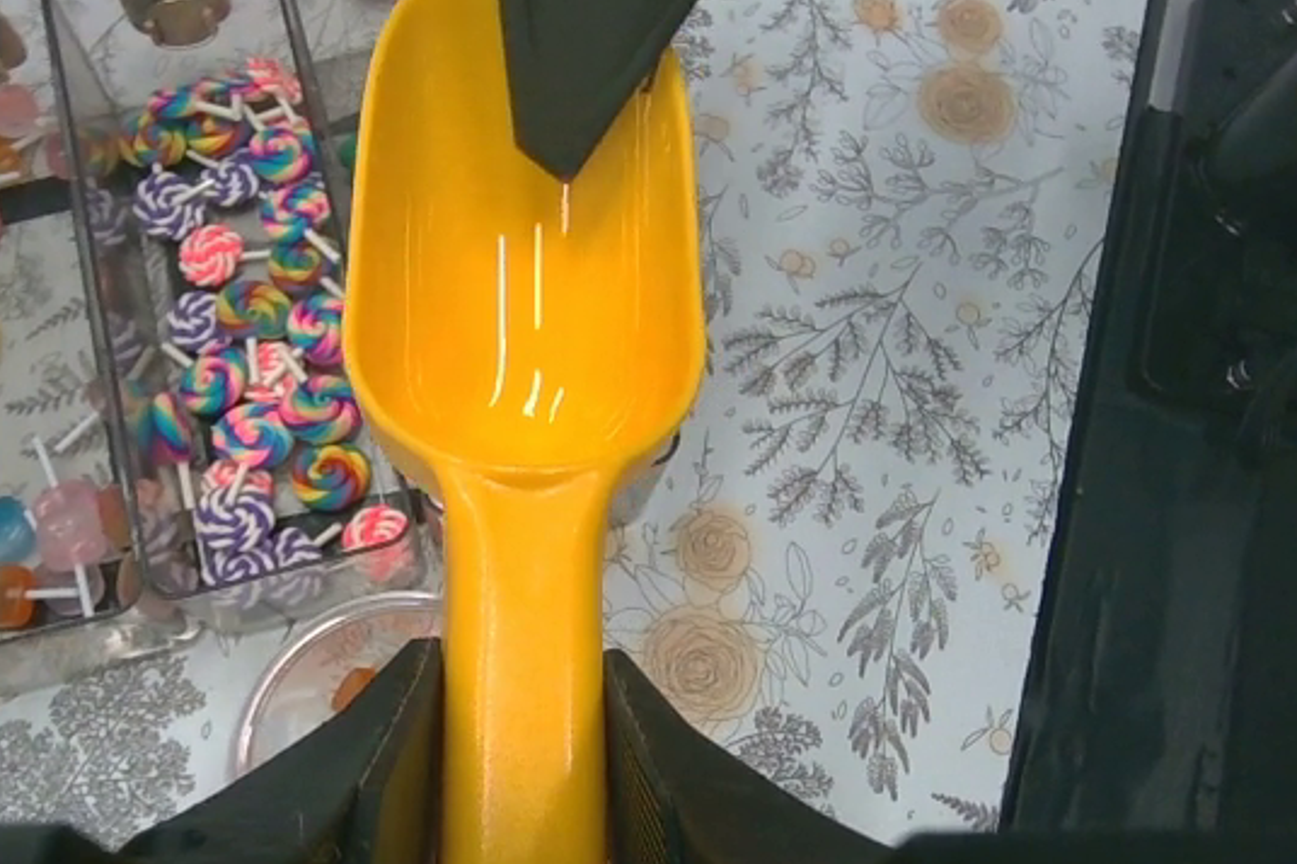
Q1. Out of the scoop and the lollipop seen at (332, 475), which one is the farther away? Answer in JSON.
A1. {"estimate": "lollipop"}

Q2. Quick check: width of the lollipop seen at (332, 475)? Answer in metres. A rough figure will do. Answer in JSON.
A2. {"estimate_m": 0.03}

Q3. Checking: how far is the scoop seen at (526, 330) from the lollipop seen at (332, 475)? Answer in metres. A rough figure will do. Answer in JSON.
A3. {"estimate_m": 0.17}

